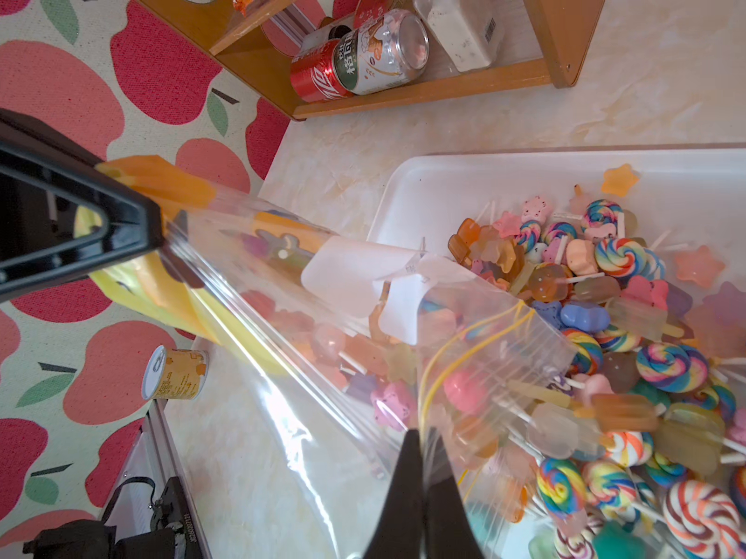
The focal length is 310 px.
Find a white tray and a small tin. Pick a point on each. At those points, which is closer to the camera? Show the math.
White tray: at (744, 194), depth ≈ 17.7 cm
Small tin: at (175, 373), depth ≈ 47.8 cm
Compare the depths: 17.7 < 47.8
Closer: white tray
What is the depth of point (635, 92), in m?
0.234
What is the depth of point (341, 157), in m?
0.454
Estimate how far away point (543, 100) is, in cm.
27.9
